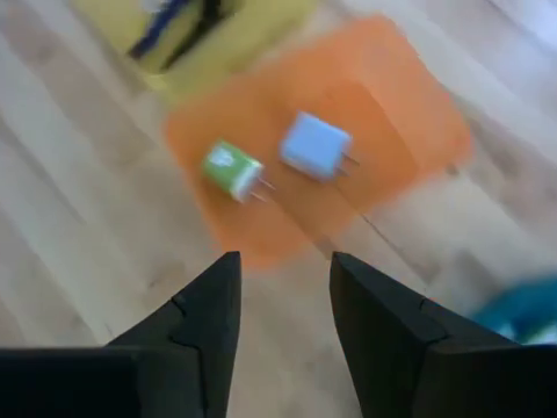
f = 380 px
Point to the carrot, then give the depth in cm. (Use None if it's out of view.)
None
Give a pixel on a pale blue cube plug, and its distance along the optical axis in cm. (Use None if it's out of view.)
<316, 146>, 30 centimetres
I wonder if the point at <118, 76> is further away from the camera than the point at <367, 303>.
yes
